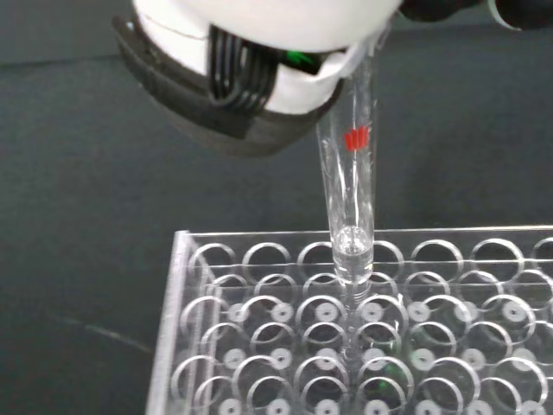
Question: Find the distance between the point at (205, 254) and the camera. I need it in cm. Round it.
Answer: 27 centimeters.

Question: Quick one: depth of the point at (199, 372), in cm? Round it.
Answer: 25 centimeters.

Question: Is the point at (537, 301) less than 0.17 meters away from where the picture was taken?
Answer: Nope.

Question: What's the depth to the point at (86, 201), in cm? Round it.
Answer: 34 centimeters.

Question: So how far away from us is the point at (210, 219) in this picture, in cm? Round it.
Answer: 32 centimeters.

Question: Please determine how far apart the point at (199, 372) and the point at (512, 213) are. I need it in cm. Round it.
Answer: 19 centimeters.

